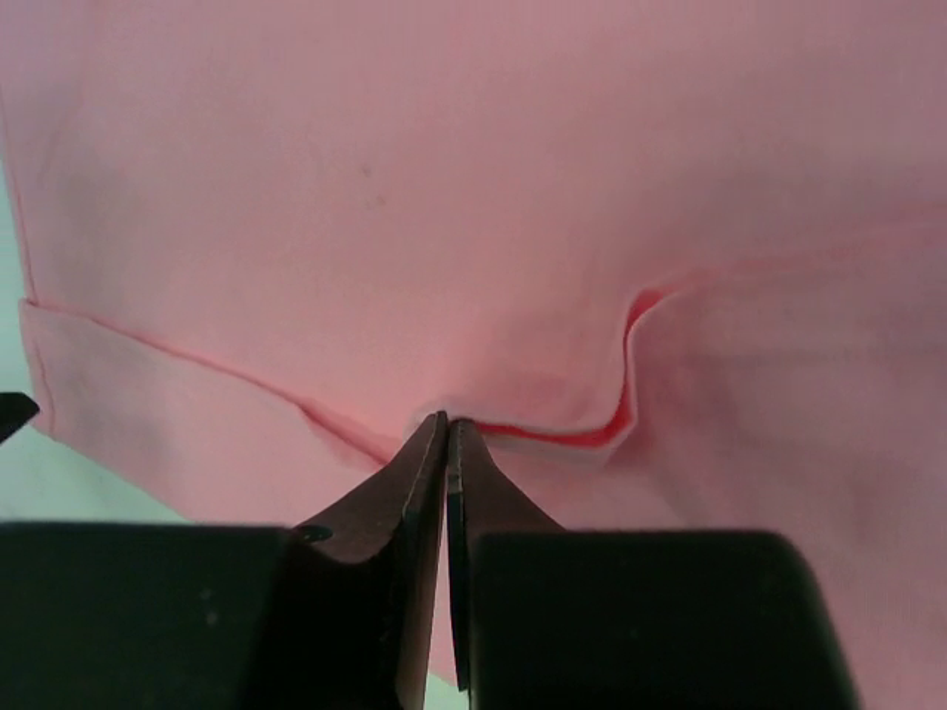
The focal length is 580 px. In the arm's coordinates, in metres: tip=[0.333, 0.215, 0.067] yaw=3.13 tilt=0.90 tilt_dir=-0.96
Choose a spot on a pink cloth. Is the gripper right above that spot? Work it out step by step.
Pink cloth: pixel (637, 235)
Going straight down, the gripper lands at: (543, 391)
Gap right in the picture ≈ 0.028 m
Gap up in the picture ≈ 0.049 m
Picture right, in the arm's axes = (cos(yaw), sin(yaw)) = (cos(3.13), sin(3.13)) = (-1.000, 0.012)
Picture up, in the arm's axes = (-sin(yaw), cos(yaw)) = (-0.012, -1.000)
Move = gap right × picture right + gap up × picture up = 0.028 × (-1.000, 0.012) + 0.049 × (-0.012, -1.000) = (-0.029, -0.049) m
Goal = tip + move = (0.333, 0.215) + (-0.029, -0.049) = (0.304, 0.166) m
Length of the move = √((-0.029)² + (-0.049)²) = 0.057 m
Lined up (within 0.02 m)? 0.057 ≥ 0.02, so no
